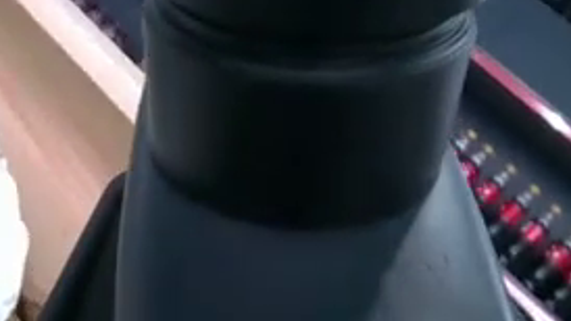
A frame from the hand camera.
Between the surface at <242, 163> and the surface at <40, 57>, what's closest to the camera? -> the surface at <242, 163>
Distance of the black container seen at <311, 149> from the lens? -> approximately 6.6 centimetres
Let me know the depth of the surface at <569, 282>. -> approximately 178.1 centimetres
